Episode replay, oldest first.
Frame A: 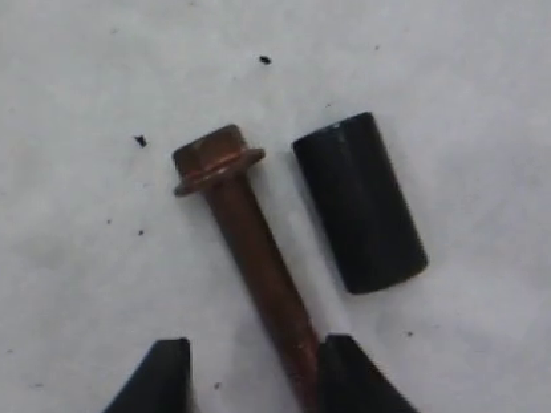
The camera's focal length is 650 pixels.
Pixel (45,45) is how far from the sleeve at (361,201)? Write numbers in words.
Eight centimetres
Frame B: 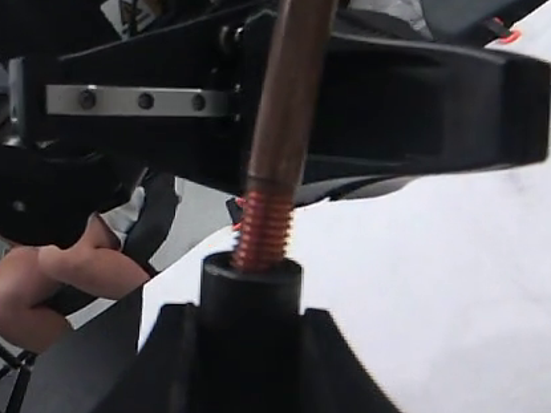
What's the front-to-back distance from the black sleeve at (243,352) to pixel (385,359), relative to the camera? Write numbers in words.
Thirty-one centimetres
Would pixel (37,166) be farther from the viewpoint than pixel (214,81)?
Yes
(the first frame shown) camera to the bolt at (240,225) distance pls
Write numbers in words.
Thirteen centimetres
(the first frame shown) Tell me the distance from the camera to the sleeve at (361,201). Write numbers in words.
Thirteen centimetres
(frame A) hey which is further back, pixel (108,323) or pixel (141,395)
Pixel (108,323)
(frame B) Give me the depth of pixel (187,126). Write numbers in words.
Eighteen centimetres
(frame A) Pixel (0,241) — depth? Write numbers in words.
Fifteen centimetres
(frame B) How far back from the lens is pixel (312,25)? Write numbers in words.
Ten centimetres
